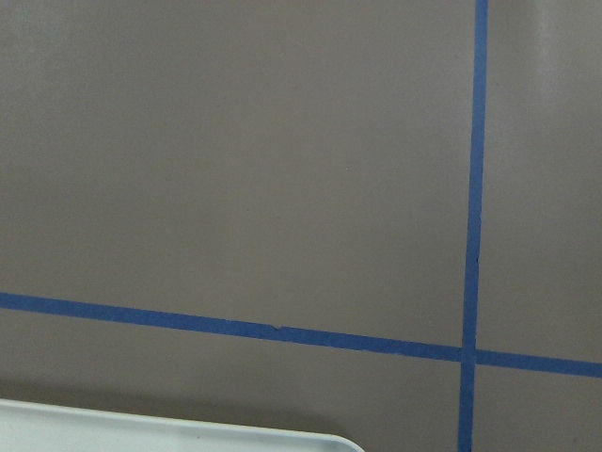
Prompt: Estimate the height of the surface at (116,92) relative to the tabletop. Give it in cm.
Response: Its height is 0.0 cm.

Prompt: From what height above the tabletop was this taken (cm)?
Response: The camera is at 30.4 cm.

